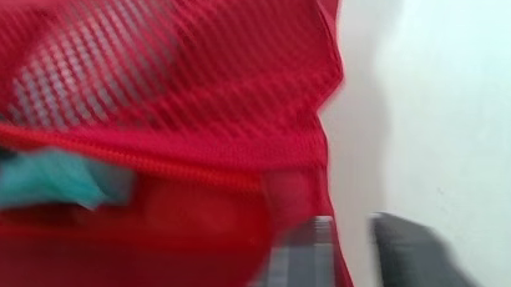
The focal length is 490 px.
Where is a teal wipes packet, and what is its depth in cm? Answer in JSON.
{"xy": [49, 175], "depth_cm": 14.8}
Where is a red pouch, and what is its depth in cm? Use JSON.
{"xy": [185, 68], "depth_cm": 15.8}
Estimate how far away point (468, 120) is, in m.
0.182
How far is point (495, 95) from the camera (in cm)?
18.6
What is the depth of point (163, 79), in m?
0.157
